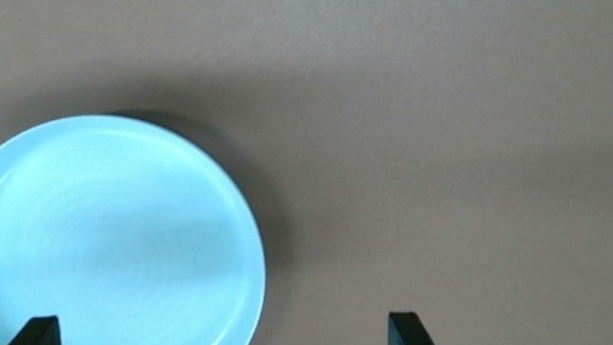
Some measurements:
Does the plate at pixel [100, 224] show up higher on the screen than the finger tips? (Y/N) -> Y
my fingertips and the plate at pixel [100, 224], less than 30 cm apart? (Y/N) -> Y
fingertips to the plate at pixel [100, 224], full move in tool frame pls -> left 8.3 cm, down 2.0 cm and forward 16.6 cm
